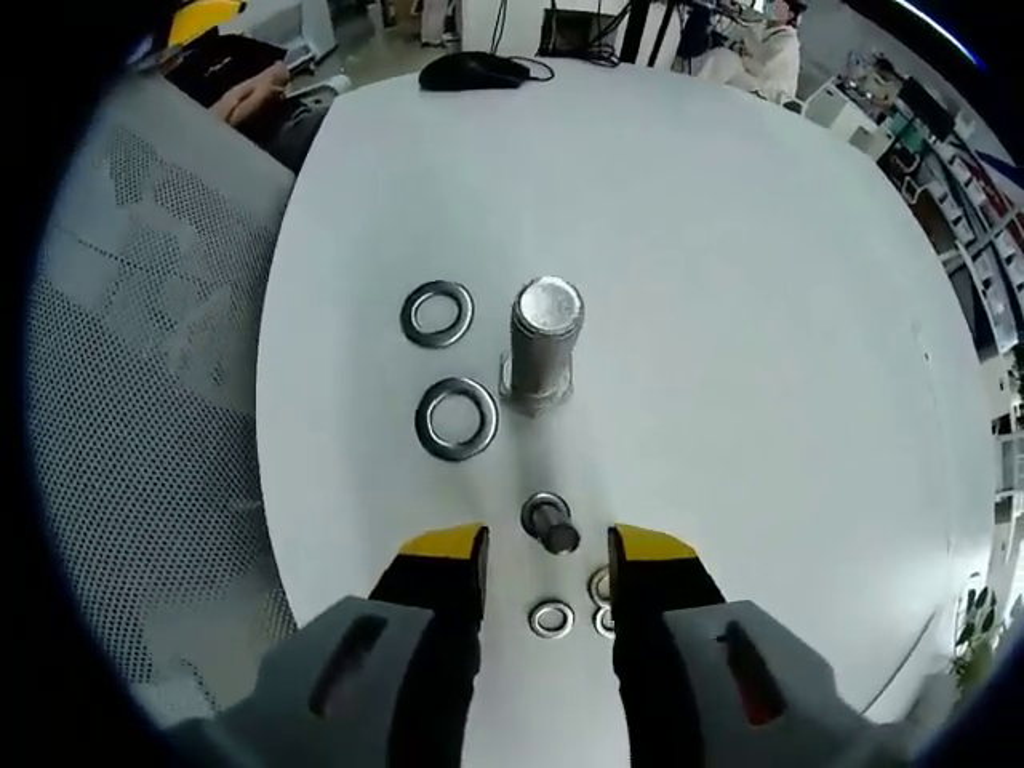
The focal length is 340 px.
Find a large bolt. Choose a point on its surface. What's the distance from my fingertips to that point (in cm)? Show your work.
Where the fingertips would meet: at (562, 519), depth: about 12.8 cm
Large bolt: at (546, 324), depth: about 8.5 cm
Forward = object depth - fingertip depth = 8.5 - 12.8 = -4.3 cm
Right of the fingertips: about -0.8 cm
Down from the fingertips: about -7.0 cm
Straight-line distance = sqrt(forward^2 + right^2 + down^2) = sqrt((-4.3)^2 + (-0.8)^2 + (-7.0)^2) = 8.3 cm
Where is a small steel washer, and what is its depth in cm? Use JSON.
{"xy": [552, 607], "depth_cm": 12.2}
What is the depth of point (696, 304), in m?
0.17
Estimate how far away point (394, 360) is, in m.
0.15
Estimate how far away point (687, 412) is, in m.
0.15
